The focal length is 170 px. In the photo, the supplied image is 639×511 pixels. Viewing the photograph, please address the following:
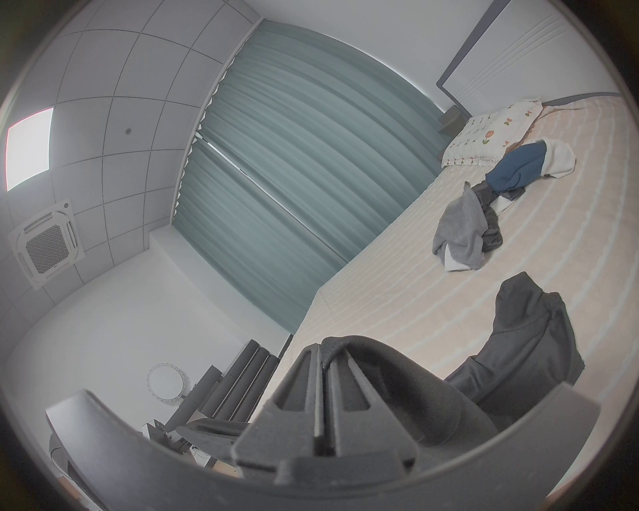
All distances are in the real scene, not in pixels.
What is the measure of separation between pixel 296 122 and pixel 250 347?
2.775 meters

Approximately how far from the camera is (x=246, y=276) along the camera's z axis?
238.8 cm

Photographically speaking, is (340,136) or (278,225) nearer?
(340,136)

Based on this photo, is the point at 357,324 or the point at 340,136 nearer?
the point at 357,324

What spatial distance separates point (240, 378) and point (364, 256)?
210.9 cm

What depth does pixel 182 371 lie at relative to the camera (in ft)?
5.209

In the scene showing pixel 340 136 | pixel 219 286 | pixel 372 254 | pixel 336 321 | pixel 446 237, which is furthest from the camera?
pixel 219 286

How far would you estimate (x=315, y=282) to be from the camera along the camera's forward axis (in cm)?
205.8

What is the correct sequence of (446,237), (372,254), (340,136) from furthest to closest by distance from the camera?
(340,136), (372,254), (446,237)

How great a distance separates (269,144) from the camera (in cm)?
152.2

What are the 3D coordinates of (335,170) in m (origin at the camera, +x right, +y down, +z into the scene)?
(0.157, -0.782, 1.483)

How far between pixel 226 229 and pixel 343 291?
6.029 ft

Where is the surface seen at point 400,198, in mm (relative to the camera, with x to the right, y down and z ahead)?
(739, -517, 1419)

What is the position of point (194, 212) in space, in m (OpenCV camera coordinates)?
(-1.861, -0.647, 2.197)

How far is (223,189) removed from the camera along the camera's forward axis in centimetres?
187.8

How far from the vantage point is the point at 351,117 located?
1.241m

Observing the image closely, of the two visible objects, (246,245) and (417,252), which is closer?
(417,252)

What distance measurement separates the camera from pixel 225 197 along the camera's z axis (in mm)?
1919

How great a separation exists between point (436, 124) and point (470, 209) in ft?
4.619

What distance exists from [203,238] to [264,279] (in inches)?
46.88

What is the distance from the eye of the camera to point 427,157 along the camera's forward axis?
1211mm

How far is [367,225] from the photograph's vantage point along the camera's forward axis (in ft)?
5.282

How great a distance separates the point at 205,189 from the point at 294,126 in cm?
144.8
